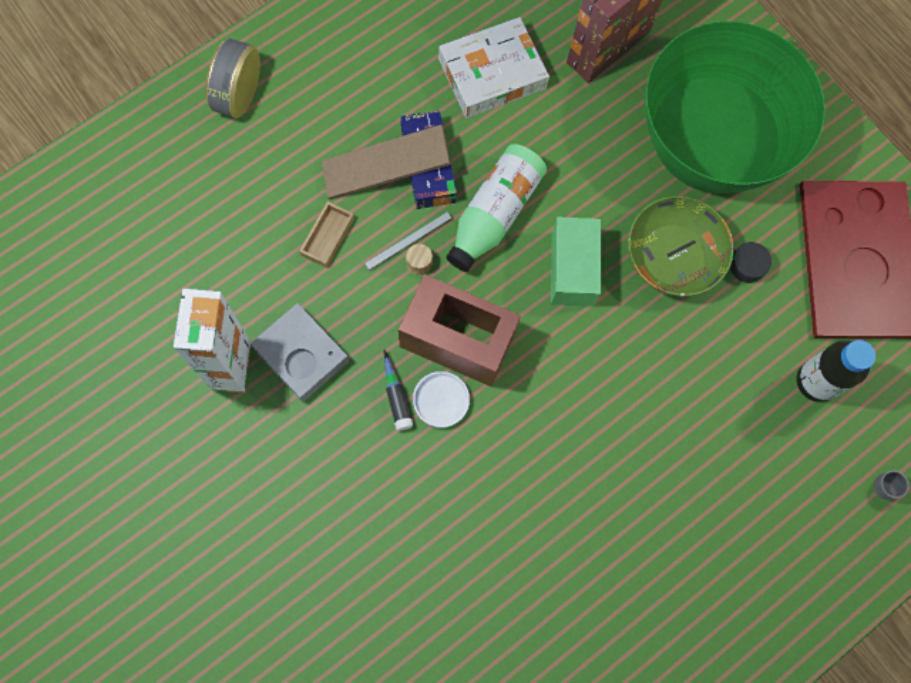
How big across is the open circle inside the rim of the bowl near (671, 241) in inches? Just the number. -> 5
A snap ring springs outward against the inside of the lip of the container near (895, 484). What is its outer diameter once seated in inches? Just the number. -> 1
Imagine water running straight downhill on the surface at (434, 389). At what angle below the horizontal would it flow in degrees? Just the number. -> 0
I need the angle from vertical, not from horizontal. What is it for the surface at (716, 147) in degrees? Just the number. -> 90
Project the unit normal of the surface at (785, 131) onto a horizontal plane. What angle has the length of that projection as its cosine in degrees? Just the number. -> 23
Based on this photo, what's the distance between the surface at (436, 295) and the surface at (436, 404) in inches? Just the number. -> 5
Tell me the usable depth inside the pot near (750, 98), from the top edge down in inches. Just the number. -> 3
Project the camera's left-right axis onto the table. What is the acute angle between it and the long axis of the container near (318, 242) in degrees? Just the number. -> 64
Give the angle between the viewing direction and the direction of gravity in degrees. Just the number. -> 15
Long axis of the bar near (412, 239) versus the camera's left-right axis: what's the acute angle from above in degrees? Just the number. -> 34
